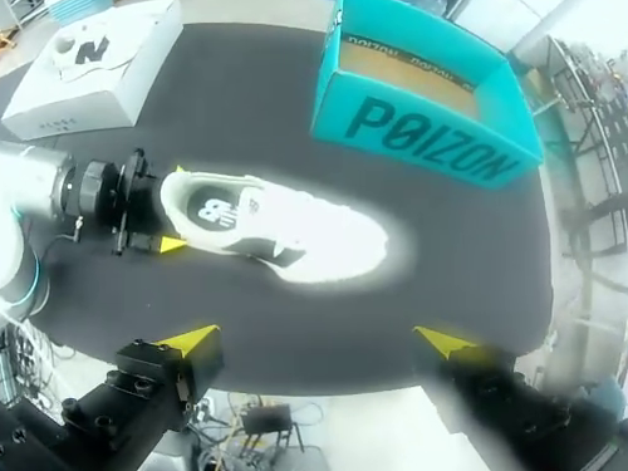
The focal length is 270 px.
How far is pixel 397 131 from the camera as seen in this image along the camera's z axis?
1.177ft

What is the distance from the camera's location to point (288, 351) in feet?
1.149

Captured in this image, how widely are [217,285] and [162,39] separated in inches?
18.89

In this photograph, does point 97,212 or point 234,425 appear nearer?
point 97,212

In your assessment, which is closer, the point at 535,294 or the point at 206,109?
the point at 206,109

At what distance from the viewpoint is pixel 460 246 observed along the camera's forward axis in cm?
43.6

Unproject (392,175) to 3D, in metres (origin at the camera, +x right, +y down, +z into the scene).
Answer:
(0.133, -0.103, 0.431)

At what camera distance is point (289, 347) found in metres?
0.352

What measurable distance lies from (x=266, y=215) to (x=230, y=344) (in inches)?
7.62

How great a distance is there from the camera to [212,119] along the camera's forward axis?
389mm

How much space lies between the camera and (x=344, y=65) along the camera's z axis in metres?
0.451

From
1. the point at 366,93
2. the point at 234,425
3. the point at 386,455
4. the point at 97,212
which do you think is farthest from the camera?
the point at 386,455

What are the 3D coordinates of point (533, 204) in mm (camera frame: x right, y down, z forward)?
(570, -82, 512)

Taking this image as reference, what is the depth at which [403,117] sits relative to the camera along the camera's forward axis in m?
0.325

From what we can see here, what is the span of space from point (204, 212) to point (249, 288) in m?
0.119

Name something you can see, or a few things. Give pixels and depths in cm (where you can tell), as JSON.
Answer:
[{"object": "teal shoebox", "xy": [422, 96]}, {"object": "shoe", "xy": [284, 226], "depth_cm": 28.8}]

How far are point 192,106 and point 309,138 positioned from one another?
21.5cm

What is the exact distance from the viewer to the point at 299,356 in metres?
0.352
